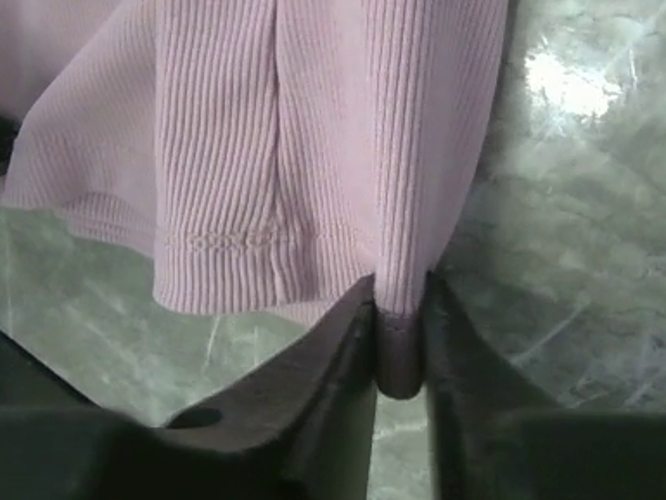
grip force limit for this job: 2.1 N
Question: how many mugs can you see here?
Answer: none

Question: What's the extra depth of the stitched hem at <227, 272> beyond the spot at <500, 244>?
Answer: 2.4 centimeters

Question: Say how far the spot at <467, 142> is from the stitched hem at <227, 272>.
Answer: 6.4 centimeters

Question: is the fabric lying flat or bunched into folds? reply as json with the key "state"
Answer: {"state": "bunched into folds"}

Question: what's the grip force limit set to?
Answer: the grip force limit is 2.1 N.

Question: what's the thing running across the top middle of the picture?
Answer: pink ribbed fabric

